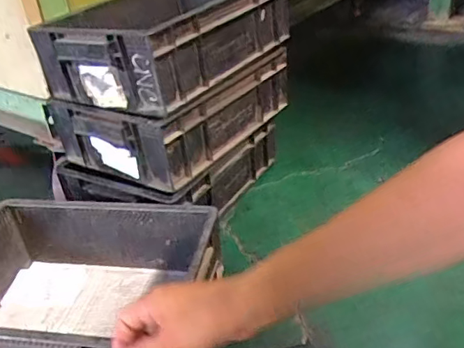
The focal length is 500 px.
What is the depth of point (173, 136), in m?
0.792
